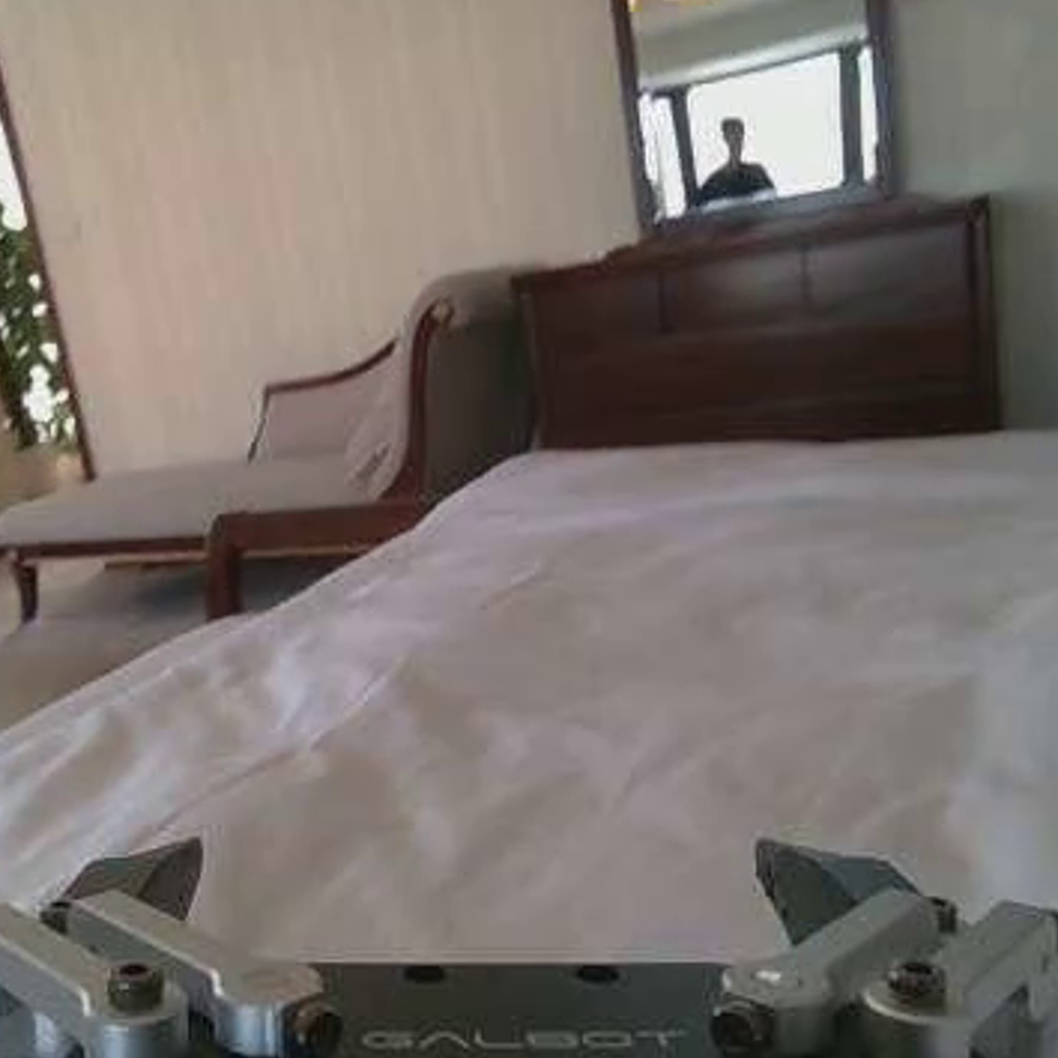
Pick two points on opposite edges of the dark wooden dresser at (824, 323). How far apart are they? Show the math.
True size ≈ 110.7 cm
Opposite edges: (531, 343), (990, 313)
Apparent size = √((990 - 531)² + (343 - 313)²) = 460 px
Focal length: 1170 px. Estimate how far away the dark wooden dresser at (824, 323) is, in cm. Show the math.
Distance from the camera = focal length × true size / apparent size = 1170 × 110.7 / 460 = 281.6 cm
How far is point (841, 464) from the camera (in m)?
1.26
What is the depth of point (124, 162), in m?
4.15
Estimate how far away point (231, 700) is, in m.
0.90
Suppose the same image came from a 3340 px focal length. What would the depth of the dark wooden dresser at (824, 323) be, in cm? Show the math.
Distance from the camera = focal length × true size / apparent size = 3340 × 110.7 / 460 = 803.8 cm
